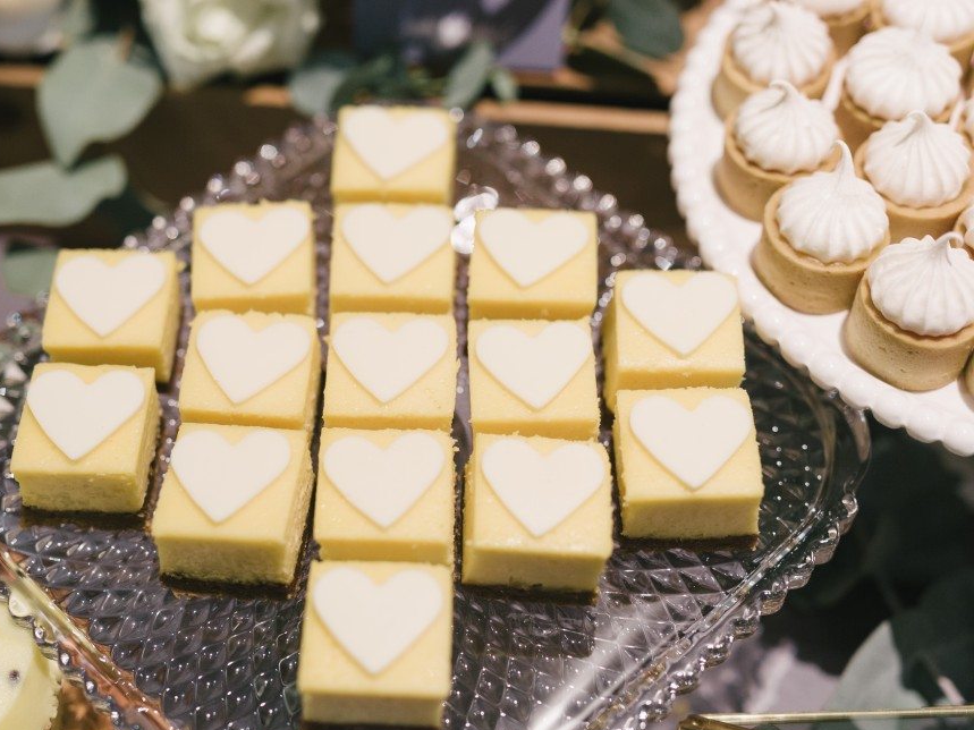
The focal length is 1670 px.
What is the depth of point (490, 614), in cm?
49.2
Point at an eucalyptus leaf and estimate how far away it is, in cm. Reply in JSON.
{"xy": [42, 193], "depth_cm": 60.5}
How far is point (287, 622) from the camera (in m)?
0.490
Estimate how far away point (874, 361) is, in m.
0.484
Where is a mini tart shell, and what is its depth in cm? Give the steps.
Position in the image: (806, 271)
Endpoints: (757, 245), (855, 295)
Size in pixels = sqrt((855 - 757)**2 + (295 - 245)**2) = 110 px
Physical size ~ 3.3 cm
Depth = focal length * physical size / size in pixels = 1670 * 3.3 / 110 = 50.1 cm
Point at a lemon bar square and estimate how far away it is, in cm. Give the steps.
Position in the image: (377, 644)
Endpoints: (358, 724), (394, 562)
Size in pixels = sqrt((394 - 358)**2 + (724 - 562)**2) = 166 px
Physical size ~ 4.7 cm
Depth = focal length * physical size / size in pixels = 1670 * 4.7 / 166 = 47.3 cm
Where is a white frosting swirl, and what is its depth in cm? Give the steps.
Position in the image: (832, 213)
Endpoints: (778, 204), (888, 225)
Size in pixels = sqrt((888 - 778)**2 + (225 - 204)**2) = 112 px
Physical size ~ 3.3 cm
Depth = focal length * physical size / size in pixels = 1670 * 3.3 / 112 = 49.2 cm
